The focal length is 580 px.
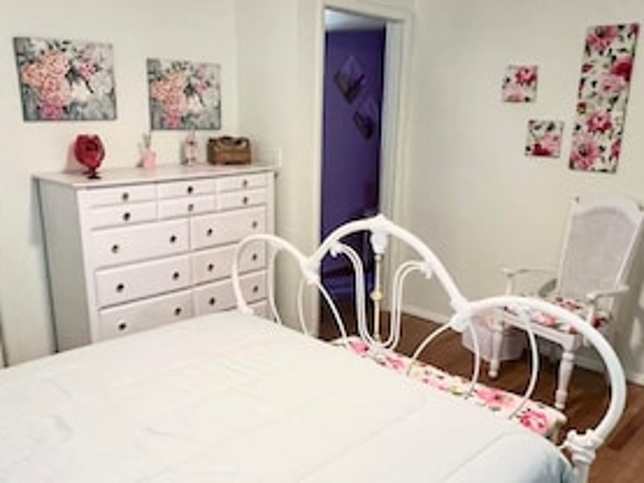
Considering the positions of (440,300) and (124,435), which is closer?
(124,435)

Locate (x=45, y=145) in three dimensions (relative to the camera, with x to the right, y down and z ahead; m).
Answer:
(-1.35, -0.46, 2.87)

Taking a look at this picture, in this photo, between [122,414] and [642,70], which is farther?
[642,70]

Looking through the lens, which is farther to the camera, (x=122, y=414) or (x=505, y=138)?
(x=505, y=138)

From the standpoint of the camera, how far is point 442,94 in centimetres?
383

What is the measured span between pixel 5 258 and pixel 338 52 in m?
3.04

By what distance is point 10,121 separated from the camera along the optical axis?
2.75 meters

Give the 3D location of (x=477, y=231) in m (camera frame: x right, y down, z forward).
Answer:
(1.01, -0.06, 3.79)

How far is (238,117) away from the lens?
364 cm

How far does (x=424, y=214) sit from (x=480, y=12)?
4.23ft

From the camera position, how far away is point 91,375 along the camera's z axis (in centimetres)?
174

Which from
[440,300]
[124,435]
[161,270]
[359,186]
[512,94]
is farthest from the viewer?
[359,186]

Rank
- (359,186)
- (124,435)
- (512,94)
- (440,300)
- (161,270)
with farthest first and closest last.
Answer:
(359,186) → (440,300) → (512,94) → (161,270) → (124,435)

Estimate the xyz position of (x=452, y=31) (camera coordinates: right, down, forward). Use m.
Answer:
(0.81, -1.29, 3.72)

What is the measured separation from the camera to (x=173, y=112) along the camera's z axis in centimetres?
331

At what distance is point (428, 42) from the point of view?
3847mm

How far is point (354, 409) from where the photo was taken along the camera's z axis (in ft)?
5.09

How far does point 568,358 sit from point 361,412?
4.76 feet

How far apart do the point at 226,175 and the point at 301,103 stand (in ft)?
2.01

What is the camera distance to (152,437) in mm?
1418

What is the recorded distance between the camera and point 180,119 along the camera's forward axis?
334cm

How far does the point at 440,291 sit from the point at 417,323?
0.95 ft

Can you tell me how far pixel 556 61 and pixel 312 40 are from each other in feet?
4.46
